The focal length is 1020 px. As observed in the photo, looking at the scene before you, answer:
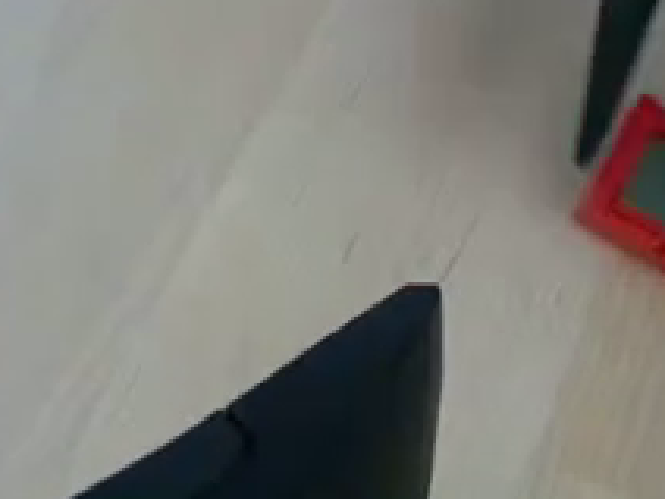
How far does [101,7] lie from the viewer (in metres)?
0.262

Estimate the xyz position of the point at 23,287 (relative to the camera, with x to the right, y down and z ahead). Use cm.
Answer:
(-6.8, 0.8, 24.6)

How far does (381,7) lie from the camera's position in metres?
0.266

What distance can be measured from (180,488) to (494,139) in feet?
0.662

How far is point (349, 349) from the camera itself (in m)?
0.090

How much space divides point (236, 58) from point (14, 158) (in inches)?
2.23

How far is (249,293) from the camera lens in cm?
24.7

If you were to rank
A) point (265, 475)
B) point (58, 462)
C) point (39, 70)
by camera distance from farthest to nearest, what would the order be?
point (39, 70) → point (58, 462) → point (265, 475)

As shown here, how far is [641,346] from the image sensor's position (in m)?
0.247

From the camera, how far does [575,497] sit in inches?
9.39

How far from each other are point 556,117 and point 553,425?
0.079m

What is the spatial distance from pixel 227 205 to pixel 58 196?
0.038 m

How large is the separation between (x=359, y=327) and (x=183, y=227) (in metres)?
0.160

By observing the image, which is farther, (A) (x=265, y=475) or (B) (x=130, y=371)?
(B) (x=130, y=371)

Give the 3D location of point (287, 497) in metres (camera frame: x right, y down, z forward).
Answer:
(-0.002, 0.015, 0.065)

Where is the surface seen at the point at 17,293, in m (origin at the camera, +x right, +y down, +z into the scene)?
(-0.069, 0.009, 0.245)

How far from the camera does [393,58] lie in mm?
263

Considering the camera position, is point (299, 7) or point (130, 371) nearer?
point (130, 371)

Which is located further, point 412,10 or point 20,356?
point 412,10

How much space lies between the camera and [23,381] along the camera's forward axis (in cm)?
24.1

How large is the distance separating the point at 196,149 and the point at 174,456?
0.615 ft

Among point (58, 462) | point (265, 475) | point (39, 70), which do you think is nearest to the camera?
point (265, 475)

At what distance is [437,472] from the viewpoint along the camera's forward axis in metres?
0.239
